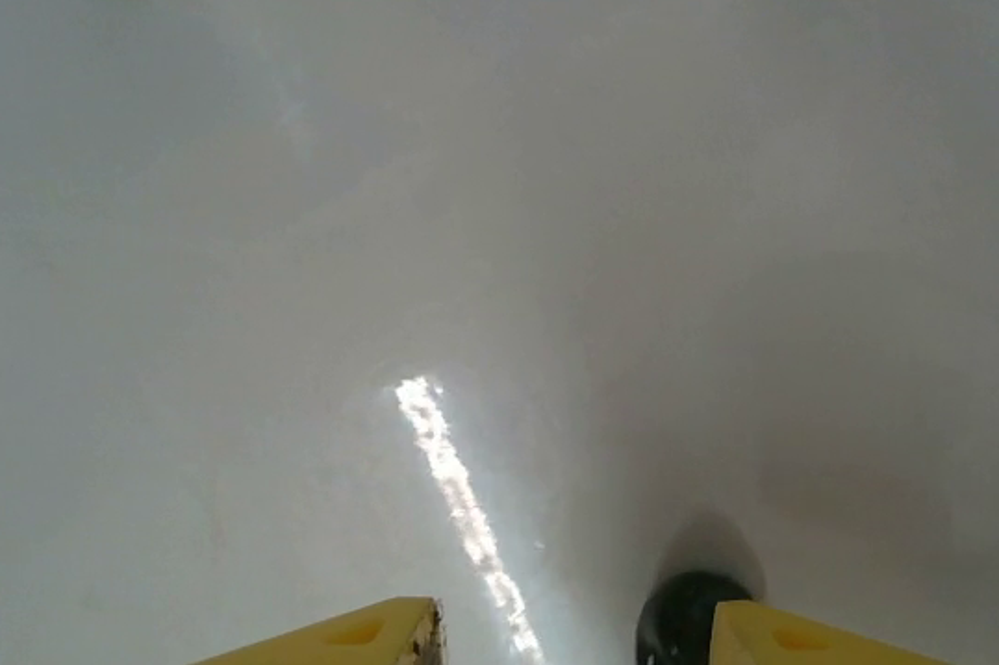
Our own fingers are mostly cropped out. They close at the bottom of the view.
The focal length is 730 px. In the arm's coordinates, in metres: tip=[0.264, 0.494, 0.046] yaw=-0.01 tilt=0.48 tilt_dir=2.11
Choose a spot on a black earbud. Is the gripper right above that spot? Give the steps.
Black earbud: pixel (673, 632)
Where the gripper would land: (616, 570)
Error right in the image ≈ 0.010 m
Error up in the image ≈ -0.006 m
Image right, in the arm's axes = (cos(yaw), sin(yaw)) = (cos(-0.01), sin(-0.01)) = (1.000, -0.010)
Image up, in the arm's axes = (-sin(yaw), cos(yaw)) = (0.010, 1.000)
Move = error right × image right + error up × image up = 0.010 × (1.000, -0.010) + (-0.006) × (0.010, 1.000) = (0.010, -0.006) m
Goal = tip + move = (0.264, 0.494) + (0.010, -0.006) = (0.274, 0.488) m
Distance to move = √(0.010² + (-0.006)²) = 0.012 m
Lined up (within 0.02 m)? 0.012 < 0.02, so yes
